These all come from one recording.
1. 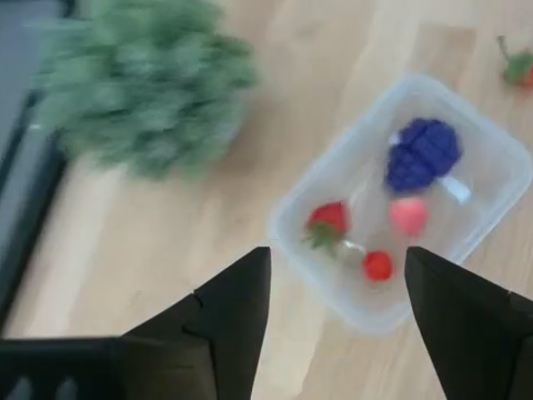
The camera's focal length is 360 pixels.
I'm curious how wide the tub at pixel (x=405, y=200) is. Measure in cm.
17.0 centimetres.
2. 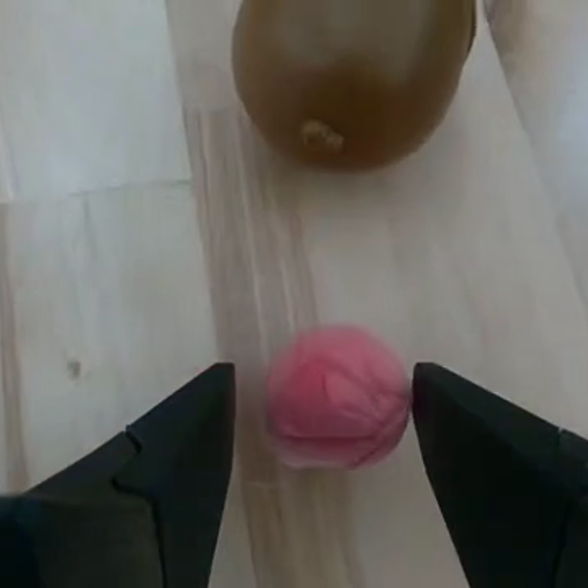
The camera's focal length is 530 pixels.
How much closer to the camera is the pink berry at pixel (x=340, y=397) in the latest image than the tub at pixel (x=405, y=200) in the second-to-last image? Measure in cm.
17.6 centimetres.
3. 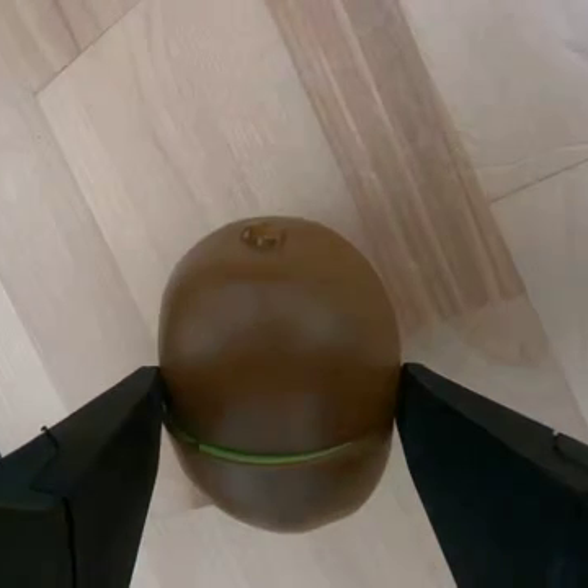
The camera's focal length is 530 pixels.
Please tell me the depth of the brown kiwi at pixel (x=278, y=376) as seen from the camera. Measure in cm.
9.5 centimetres.
